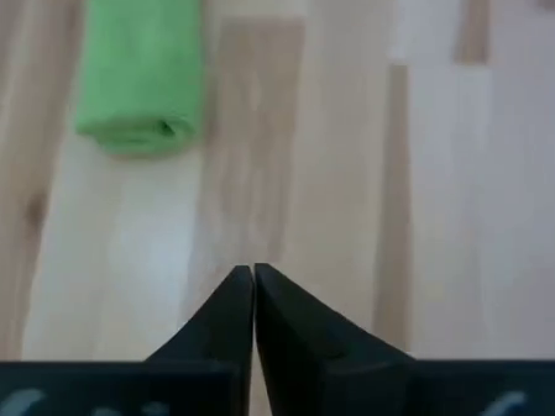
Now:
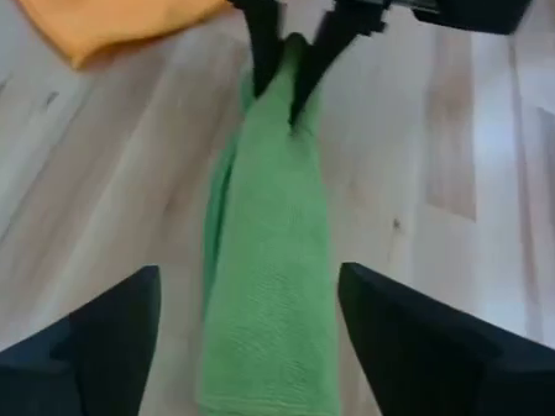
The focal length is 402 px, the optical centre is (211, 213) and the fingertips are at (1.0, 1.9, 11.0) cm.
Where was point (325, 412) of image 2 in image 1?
[181, 115]
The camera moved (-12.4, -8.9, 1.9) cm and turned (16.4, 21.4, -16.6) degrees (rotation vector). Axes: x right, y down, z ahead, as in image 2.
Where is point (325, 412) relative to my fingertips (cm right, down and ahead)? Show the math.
In image 1: (181, 115)
Lens distortion: small
Corrected for the turn = (181, 115) rotated by (-16.4, -21.4, 16.6) degrees = (38, 201)
Disparity in x = 38 - 325 = -287 px
Pixels from centre = 38 - 211 = -173 px
Depth = (focal length · move right - pixels from centre · move ahead) / disparity = (402 · (-12.4) - (-173) · 1.9) / (-287) = (-4984.8 - (-328.7)) / (-287) = -4656.1 / (-287) = 16.2 cm
Right of the camera = (x - centre x) · depth / focal length = (325 - 211) · 16.2 / 402 = 4.6 cm
Down from the camera = (y - centre y) · depth / focal length = (412 - 213) · 16.2 / 402 = 8.0 cm
From the fingertips = (right, down, depth) - fingertips = (4.6, 8.0, 16.2) - (1.0, 1.9, 11.0) = (3.6, 6.1, 5.2) cm
Between the fingers? no
